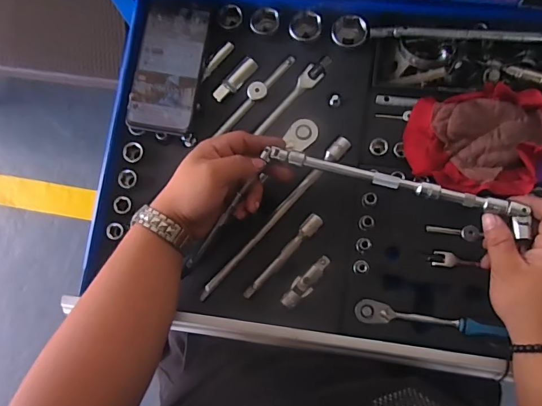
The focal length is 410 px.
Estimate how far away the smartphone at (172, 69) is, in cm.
48.6
